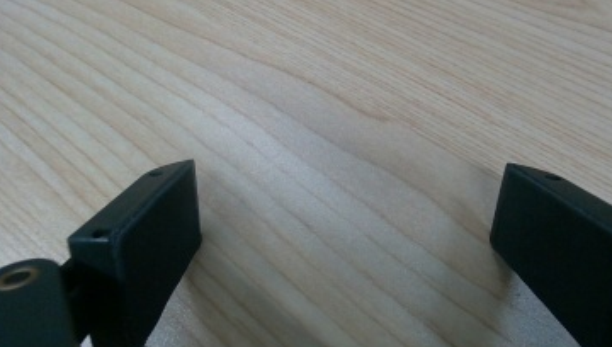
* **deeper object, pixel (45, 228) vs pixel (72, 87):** pixel (72, 87)
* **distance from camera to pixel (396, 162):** 11.2 cm
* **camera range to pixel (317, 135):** 11.7 cm
